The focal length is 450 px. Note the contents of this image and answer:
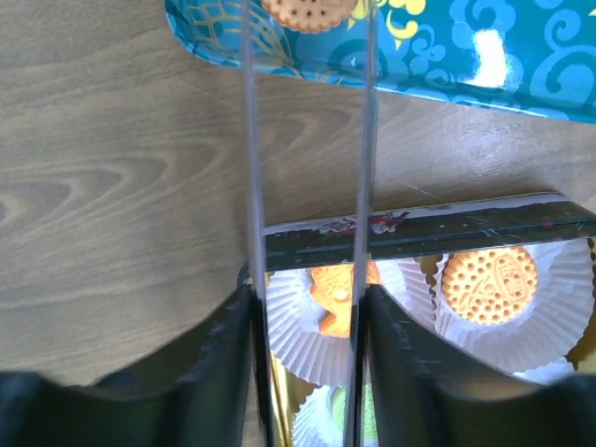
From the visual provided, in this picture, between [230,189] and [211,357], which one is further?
[230,189]

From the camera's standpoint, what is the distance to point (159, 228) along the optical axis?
0.775 feet

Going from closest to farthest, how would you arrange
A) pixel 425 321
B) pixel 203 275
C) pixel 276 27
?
pixel 276 27 < pixel 425 321 < pixel 203 275

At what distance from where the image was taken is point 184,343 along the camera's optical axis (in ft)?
0.312

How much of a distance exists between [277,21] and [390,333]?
0.145 m

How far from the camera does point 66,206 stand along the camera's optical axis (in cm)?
23.3

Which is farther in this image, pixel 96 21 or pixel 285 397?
pixel 285 397

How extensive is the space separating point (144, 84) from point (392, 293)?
6.11 inches

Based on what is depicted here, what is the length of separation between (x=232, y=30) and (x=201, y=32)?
1.3 cm

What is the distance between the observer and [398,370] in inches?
3.25

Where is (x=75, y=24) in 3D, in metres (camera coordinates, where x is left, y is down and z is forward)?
(0.098, -0.088, 0.205)

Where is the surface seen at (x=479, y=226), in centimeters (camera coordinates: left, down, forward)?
(-7.9, 0.2, 19.4)

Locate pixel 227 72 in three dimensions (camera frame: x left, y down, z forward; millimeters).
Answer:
(32, -69, 210)

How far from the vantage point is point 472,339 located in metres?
0.241

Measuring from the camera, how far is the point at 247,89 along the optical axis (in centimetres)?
21.0

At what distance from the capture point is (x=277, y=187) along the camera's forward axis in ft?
0.748

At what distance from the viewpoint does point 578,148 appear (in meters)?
0.219

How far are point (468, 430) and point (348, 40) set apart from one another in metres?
0.186

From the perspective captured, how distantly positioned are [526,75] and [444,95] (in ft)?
0.143

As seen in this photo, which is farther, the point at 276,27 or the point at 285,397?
the point at 285,397

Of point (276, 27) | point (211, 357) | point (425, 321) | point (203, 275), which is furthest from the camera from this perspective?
point (203, 275)

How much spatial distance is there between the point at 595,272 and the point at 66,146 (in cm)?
26.5

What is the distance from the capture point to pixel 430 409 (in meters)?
0.059
